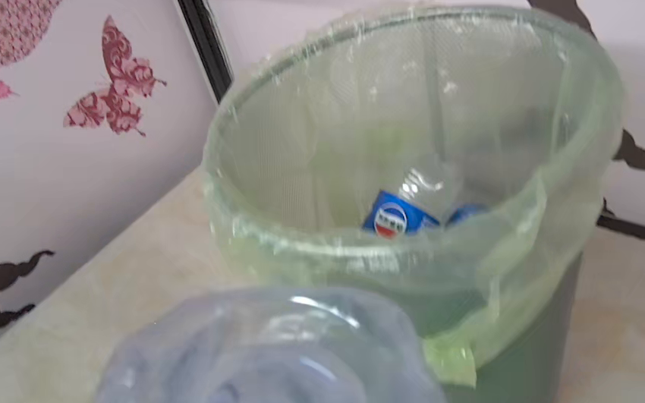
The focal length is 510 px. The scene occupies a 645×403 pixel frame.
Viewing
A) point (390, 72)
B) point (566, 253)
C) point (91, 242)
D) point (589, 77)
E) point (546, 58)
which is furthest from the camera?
point (91, 242)

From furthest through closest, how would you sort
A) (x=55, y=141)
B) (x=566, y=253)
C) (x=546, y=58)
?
(x=55, y=141) > (x=546, y=58) > (x=566, y=253)

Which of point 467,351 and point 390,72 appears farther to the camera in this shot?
point 390,72

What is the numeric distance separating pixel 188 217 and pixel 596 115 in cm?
62.9

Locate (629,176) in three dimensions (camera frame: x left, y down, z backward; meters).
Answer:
(-0.335, -0.026, -0.589)

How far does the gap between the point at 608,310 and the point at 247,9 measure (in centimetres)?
62.7

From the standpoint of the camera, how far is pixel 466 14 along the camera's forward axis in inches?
16.10

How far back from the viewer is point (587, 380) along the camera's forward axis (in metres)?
0.47

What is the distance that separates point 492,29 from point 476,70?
3.4 centimetres

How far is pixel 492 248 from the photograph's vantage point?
9.20 inches

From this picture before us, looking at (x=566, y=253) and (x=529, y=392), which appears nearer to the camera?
(x=566, y=253)

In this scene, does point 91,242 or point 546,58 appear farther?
point 91,242

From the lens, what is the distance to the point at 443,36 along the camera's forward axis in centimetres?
42.5

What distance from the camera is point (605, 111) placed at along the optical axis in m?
0.28

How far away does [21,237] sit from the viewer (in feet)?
2.46

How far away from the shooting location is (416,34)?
1.422 ft

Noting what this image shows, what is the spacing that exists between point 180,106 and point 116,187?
0.582 ft

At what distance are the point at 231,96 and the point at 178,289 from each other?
0.36 metres

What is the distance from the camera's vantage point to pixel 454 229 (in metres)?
0.24

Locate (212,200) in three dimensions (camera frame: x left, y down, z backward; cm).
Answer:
(7.0, -0.1, -31.4)

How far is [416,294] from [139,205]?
740 millimetres

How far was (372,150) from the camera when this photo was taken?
0.49m

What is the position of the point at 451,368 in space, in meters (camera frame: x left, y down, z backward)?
(-0.075, 0.092, -0.308)
